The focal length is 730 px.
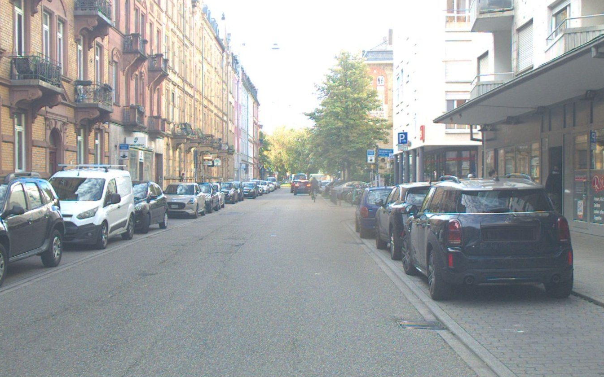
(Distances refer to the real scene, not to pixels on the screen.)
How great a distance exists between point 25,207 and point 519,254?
7.50 meters

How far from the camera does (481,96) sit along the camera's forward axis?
2076cm

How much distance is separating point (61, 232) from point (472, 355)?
912cm

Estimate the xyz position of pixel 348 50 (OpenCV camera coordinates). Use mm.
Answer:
(4032, -11518, 64040)

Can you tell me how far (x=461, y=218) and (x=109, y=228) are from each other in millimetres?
9959

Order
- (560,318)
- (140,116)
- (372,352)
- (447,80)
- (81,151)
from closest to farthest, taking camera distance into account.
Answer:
(372,352)
(560,318)
(81,151)
(140,116)
(447,80)

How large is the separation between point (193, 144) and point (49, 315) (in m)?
48.7

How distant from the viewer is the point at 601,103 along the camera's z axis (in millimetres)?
17767

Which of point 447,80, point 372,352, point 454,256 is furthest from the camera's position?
point 447,80

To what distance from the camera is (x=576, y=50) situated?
1369cm

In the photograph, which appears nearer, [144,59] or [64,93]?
[64,93]

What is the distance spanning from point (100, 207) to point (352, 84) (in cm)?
4974

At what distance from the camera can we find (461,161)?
5023 cm

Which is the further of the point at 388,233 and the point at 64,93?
the point at 64,93

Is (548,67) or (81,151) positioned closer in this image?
(548,67)

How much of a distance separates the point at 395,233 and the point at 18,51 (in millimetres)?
15197

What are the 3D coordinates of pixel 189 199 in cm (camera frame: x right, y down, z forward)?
(-480, 45, 3067)

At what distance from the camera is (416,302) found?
382 inches

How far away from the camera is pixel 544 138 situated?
863 inches

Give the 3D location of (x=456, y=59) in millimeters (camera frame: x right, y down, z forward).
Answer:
(8838, -7014, 42079)

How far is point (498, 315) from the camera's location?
8611mm

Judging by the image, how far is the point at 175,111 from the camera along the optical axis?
52199mm

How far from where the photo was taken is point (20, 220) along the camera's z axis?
1119cm
